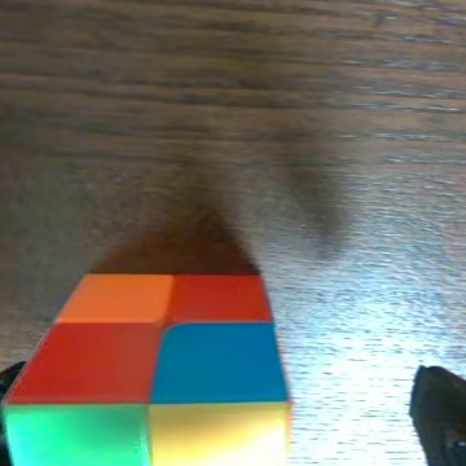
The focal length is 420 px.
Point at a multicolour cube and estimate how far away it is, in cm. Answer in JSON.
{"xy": [150, 388], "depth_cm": 7.3}
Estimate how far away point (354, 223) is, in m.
0.114
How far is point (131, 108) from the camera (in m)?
0.102
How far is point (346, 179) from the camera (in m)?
0.110
